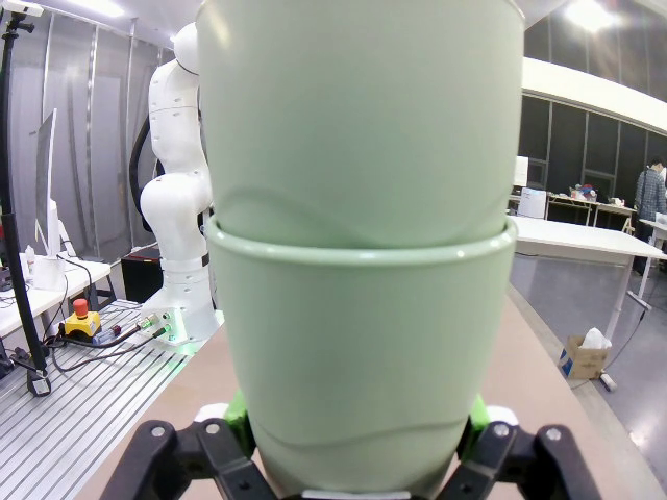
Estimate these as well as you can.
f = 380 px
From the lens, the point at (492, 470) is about 7cm away.
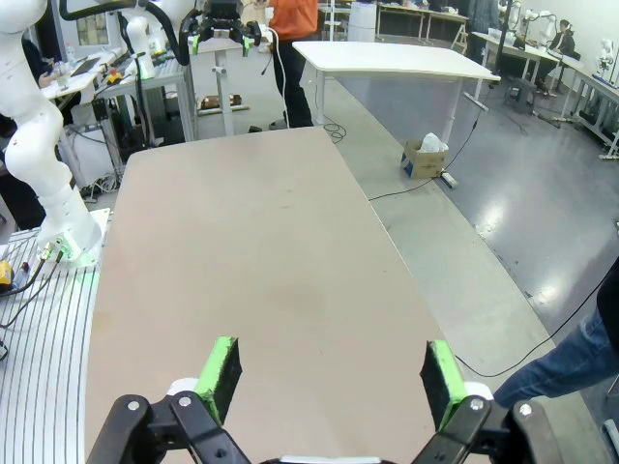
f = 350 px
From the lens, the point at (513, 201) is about 242cm away.
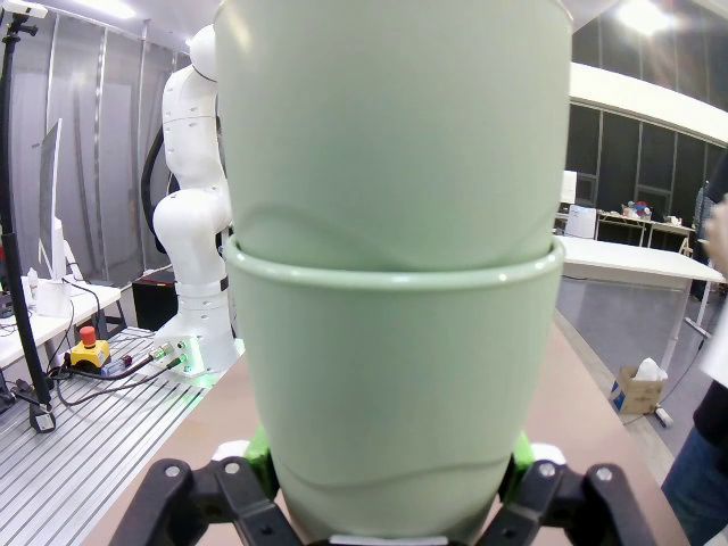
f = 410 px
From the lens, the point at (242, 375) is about 61cm away.
